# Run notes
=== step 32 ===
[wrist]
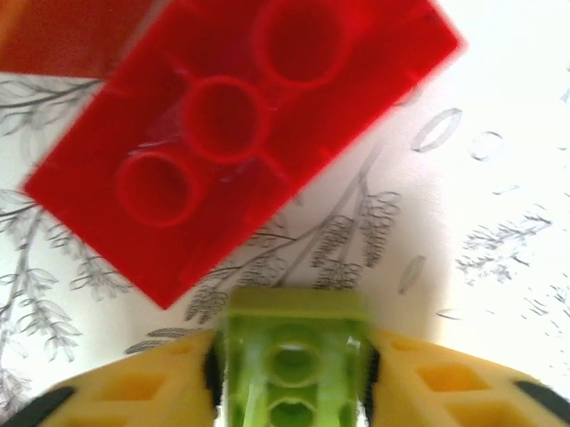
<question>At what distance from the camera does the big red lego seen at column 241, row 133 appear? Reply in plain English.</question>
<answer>It's about 2.1 inches away.</answer>
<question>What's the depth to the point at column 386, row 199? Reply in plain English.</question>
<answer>It's about 3.0 inches away.</answer>
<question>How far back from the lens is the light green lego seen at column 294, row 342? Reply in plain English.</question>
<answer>Estimated at 3.1 inches.</answer>
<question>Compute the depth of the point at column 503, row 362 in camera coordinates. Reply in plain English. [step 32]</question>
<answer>The depth is 3.6 inches.</answer>
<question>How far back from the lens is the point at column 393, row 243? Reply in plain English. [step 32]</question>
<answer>The camera is 3.2 inches from the point at column 393, row 243.</answer>
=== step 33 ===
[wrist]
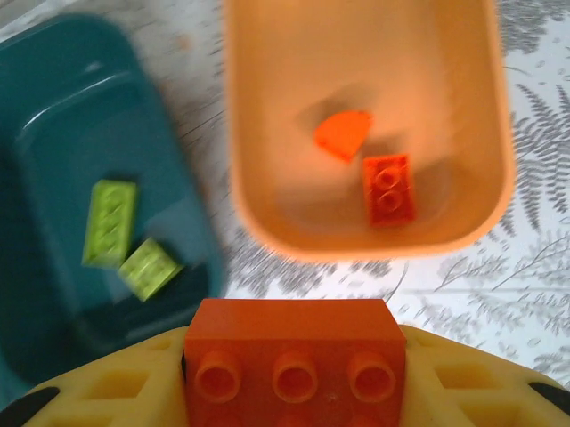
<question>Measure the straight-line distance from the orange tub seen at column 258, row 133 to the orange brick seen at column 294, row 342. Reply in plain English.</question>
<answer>Somewhere around 8.8 inches.</answer>
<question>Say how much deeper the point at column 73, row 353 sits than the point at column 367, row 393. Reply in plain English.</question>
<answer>by 7.6 inches</answer>
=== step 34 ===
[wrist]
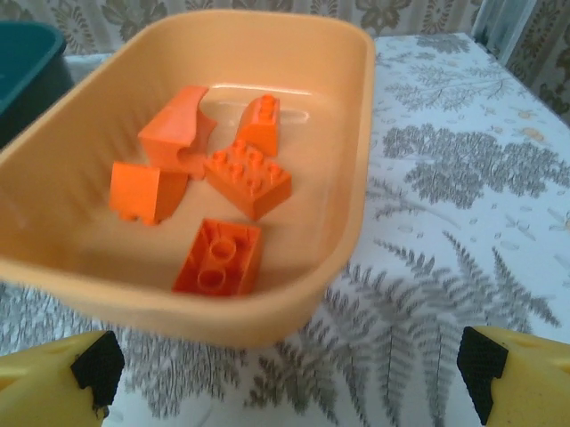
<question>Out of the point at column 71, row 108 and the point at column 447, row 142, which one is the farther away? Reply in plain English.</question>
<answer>The point at column 447, row 142 sits farther back.</answer>
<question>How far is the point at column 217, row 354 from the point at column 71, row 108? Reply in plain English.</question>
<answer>It comes to 5.9 inches.</answer>
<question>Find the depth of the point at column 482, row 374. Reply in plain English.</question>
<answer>I'd say 3.3 inches.</answer>
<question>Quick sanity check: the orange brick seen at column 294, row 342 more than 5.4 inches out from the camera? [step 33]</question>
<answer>no</answer>
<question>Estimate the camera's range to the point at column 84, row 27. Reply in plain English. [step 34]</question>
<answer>Approximately 15.1 inches.</answer>
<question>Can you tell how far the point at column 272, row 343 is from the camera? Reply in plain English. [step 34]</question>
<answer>Somewhere near 6.5 inches.</answer>
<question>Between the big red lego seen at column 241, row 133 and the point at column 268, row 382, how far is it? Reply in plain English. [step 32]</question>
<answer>Straight line: 2.3 inches.</answer>
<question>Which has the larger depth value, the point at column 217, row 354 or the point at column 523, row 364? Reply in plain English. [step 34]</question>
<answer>The point at column 217, row 354 is deeper.</answer>
